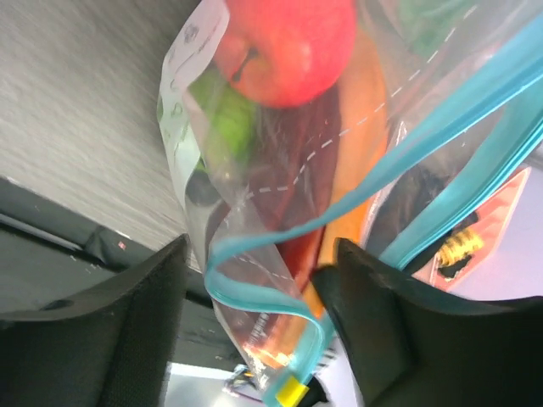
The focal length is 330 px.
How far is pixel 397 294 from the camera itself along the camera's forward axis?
87 mm

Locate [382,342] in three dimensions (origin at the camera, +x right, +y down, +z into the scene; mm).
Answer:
(33, 41, 99)

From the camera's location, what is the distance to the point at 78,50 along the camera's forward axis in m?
0.230

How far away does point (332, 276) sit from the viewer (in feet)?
0.577

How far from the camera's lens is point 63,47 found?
8.85 inches

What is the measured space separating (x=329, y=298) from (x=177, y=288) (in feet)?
0.268

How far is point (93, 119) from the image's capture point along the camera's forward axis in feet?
0.852

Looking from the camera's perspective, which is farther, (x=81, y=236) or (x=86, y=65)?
(x=81, y=236)

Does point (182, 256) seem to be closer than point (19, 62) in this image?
Yes

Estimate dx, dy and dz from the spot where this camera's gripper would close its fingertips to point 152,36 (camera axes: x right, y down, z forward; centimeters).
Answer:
(-8.7, -14.5, 10.0)

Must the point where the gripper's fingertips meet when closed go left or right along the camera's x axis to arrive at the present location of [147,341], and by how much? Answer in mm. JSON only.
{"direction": "left", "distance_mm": 35}

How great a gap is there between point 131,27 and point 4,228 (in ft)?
0.627

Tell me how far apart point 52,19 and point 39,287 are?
9.26 inches

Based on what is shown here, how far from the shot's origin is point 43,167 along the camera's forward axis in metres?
0.259

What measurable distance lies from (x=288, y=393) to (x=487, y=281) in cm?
80.1

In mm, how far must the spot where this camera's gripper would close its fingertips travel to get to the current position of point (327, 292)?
51

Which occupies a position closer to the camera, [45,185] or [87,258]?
[45,185]

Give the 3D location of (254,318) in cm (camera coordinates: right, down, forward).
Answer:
(-1.0, 6.3, 18.6)

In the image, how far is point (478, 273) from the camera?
0.809 m

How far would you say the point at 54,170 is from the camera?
10.42 inches

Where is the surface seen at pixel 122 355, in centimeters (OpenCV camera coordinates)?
(-3.8, 3.8, 8.4)

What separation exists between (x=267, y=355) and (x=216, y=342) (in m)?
0.374

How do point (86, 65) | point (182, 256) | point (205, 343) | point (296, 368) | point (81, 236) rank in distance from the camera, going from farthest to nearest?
1. point (205, 343)
2. point (81, 236)
3. point (86, 65)
4. point (296, 368)
5. point (182, 256)

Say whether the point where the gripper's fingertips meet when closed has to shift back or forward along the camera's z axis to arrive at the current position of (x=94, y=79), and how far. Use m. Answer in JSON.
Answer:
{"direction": "forward", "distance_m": 0.096}

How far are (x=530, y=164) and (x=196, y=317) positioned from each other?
0.917m

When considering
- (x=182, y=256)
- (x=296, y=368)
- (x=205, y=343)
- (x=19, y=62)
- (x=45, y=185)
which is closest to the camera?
(x=182, y=256)

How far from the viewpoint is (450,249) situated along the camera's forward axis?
24.27 inches
